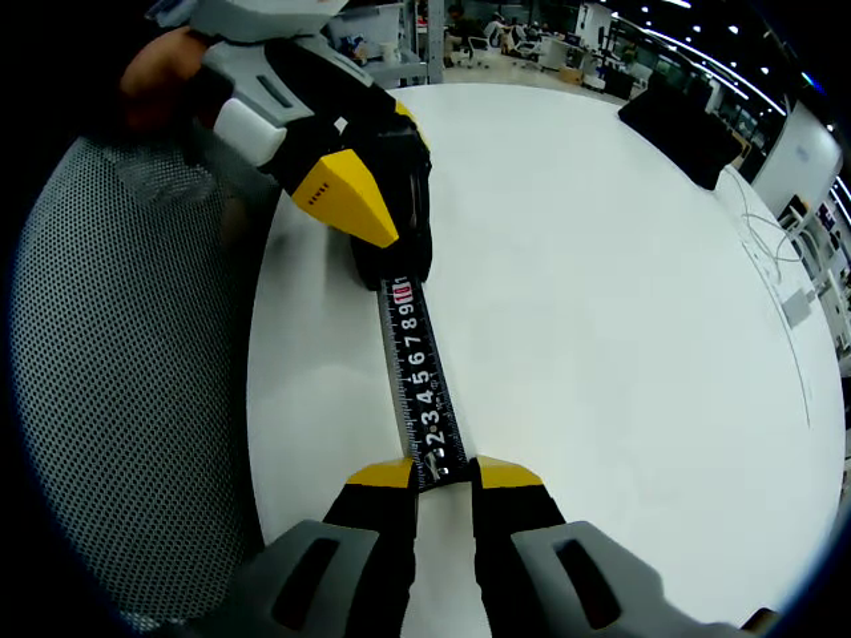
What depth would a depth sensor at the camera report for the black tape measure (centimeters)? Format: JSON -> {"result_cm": 12.3}
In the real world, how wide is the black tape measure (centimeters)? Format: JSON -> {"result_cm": 2.6}
